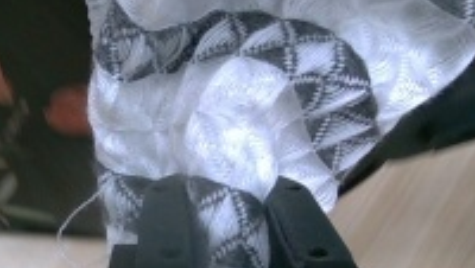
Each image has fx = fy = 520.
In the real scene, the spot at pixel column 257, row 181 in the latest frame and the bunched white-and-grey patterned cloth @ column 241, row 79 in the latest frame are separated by 1.8 centimetres, point to point.
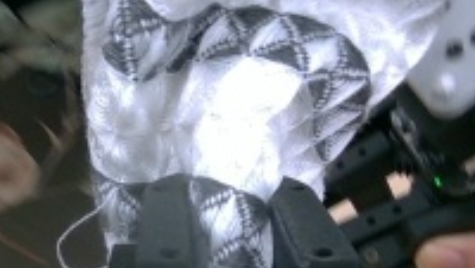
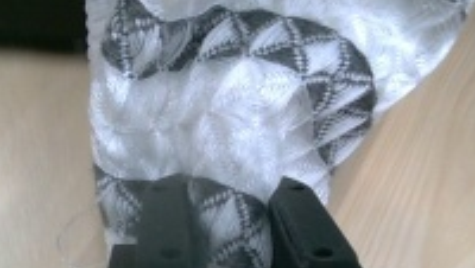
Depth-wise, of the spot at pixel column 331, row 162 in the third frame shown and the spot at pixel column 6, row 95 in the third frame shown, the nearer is the spot at pixel column 331, row 162 in the third frame shown.
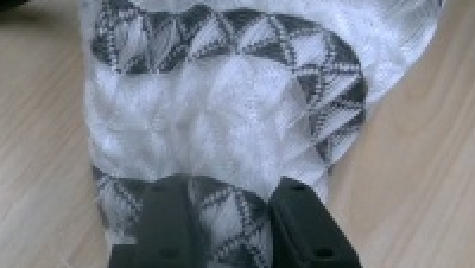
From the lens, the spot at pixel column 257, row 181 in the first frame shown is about 9.1 centimetres away.
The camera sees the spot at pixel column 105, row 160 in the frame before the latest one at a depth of 9.7 centimetres.
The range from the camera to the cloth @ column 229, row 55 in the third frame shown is 9.5 centimetres.
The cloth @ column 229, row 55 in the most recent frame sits 9.5 centimetres from the camera.
